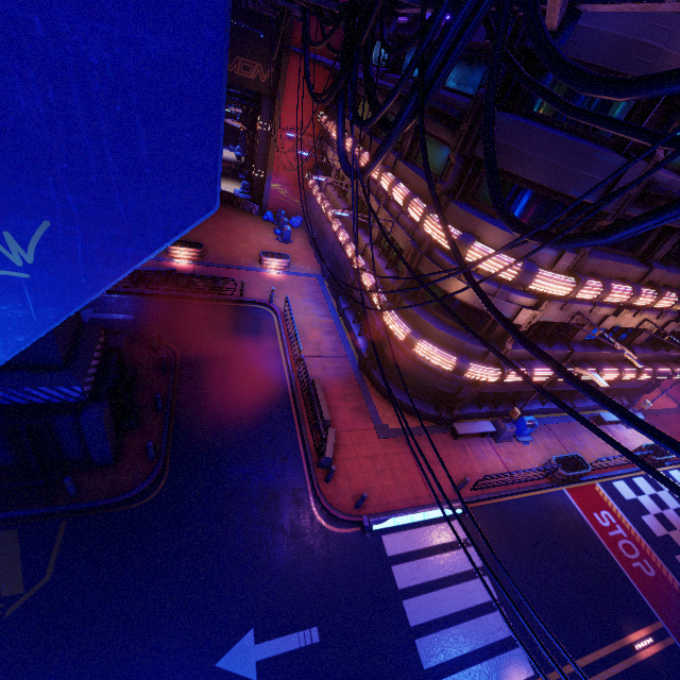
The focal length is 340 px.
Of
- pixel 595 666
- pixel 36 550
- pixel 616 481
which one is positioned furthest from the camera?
pixel 616 481

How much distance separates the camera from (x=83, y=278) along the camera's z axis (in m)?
5.20

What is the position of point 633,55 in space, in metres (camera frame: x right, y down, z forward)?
(7.61, -7.36, 8.80)

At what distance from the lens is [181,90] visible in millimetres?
4023

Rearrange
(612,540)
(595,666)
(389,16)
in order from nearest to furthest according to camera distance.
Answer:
(389,16) → (595,666) → (612,540)

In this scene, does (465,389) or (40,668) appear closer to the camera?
(40,668)

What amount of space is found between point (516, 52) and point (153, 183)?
1207 cm

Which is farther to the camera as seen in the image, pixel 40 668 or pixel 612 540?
pixel 612 540

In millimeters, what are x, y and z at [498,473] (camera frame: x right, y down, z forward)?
(7052, 5920, 15094)

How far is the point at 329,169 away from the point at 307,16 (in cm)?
1935

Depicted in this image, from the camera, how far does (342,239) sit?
71.8 feet

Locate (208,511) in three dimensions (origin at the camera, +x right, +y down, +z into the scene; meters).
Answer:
(-4.64, 6.07, 12.03)

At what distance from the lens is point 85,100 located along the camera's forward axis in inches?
152

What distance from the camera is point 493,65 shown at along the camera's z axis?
351 centimetres

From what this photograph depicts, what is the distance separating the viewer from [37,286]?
5.09 meters

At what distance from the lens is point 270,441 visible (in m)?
14.8

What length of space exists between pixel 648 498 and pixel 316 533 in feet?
61.4

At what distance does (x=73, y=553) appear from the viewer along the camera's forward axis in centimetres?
1018

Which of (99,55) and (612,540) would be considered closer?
(99,55)

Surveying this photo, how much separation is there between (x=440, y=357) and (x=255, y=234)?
20660mm

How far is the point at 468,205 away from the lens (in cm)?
1290

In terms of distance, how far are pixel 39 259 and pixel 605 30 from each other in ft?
45.1

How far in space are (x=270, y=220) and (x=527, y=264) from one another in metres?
24.8
